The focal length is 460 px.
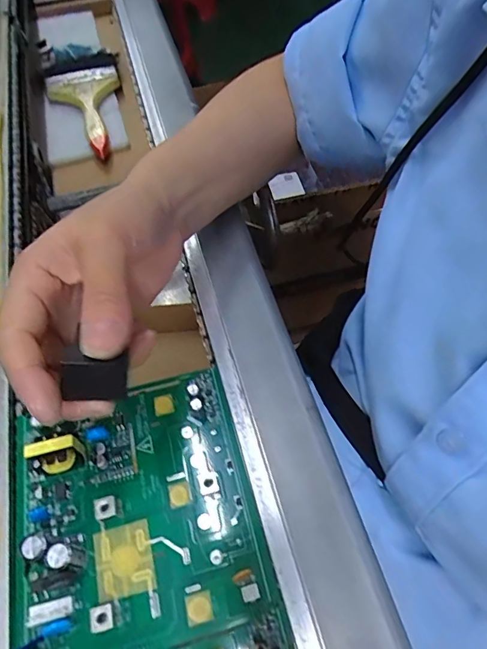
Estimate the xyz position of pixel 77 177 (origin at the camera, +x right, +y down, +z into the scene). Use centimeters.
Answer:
(-19.3, -17.0, 53.8)

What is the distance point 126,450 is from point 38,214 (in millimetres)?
280

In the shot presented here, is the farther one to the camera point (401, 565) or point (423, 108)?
point (401, 565)

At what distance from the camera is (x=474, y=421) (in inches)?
7.91

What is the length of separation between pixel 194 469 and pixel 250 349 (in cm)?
7.7

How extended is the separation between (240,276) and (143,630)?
0.203 metres

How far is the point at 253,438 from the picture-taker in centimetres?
25.4

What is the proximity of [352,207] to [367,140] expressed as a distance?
0.897 ft

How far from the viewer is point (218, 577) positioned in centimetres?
22.6

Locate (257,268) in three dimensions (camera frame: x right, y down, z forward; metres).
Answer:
(0.009, -0.038, 0.312)

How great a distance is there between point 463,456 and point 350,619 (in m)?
0.088

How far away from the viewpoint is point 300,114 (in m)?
0.333

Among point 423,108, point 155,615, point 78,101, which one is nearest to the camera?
point 155,615

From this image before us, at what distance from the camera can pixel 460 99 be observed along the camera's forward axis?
235 mm

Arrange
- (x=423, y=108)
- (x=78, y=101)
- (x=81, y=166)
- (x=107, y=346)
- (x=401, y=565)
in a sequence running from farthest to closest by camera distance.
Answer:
(x=78, y=101) → (x=81, y=166) → (x=401, y=565) → (x=423, y=108) → (x=107, y=346)

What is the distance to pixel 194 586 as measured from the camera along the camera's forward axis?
0.224m

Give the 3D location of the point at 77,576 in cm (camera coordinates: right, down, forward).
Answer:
(-8.2, 12.4, 22.8)

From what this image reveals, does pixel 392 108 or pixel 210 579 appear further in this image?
pixel 392 108

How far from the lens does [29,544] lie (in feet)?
0.718

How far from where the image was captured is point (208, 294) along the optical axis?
0.307m

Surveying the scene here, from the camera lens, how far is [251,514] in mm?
239

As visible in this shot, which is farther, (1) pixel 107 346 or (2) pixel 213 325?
(2) pixel 213 325

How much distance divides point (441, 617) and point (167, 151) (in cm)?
32.5
